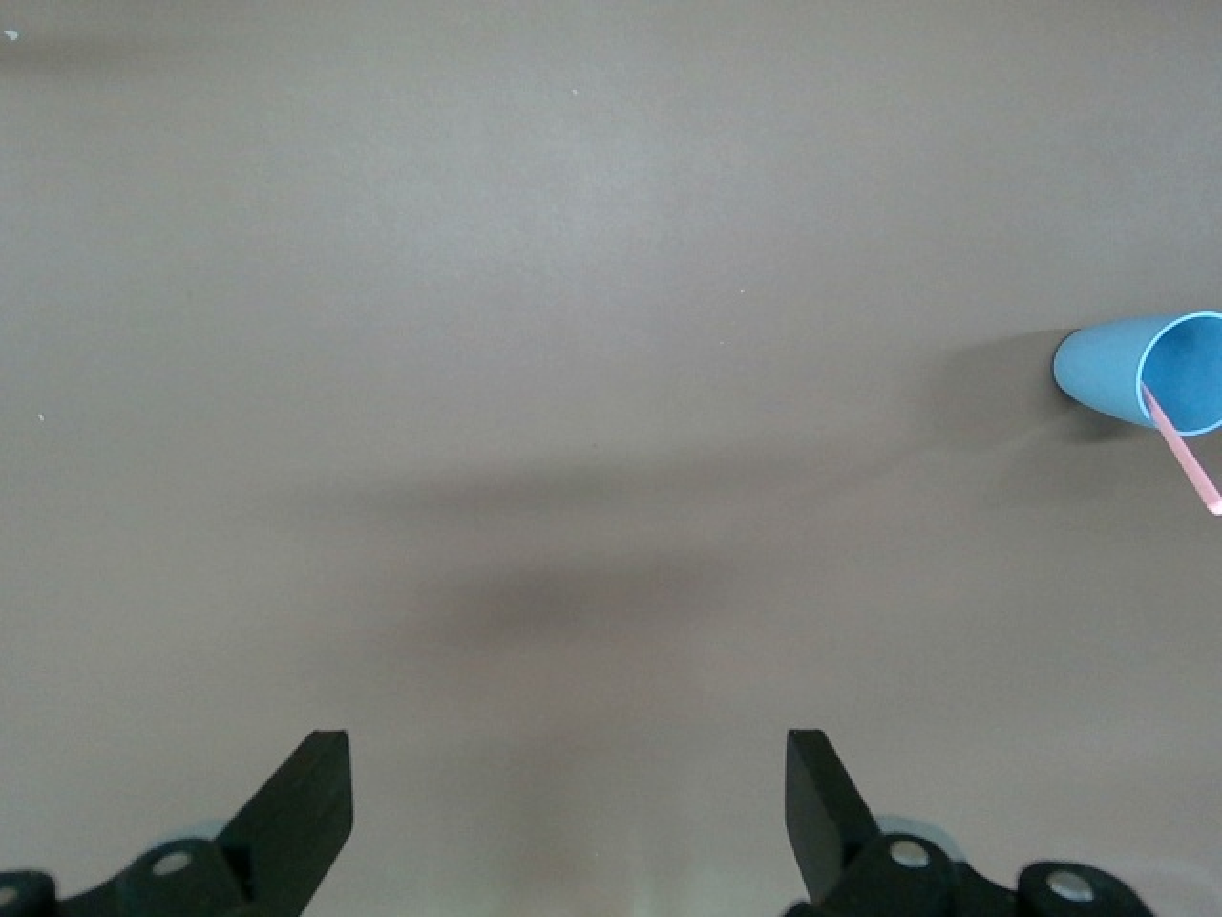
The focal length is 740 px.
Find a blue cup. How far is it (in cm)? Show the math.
Position in the image: (1104, 362)
Endpoints: (1137, 318), (1137, 425)
Apparent size = 425 - 318 = 107 px
True size ≈ 7.1 cm
Distance from the camera = focal length · true size / apparent size = 740 · 7.1 / 107 = 49.1 cm
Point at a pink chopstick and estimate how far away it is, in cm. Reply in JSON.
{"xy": [1173, 440], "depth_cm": 42.8}
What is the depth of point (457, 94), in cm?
48.0
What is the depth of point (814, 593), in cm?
58.2
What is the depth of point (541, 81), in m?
0.482
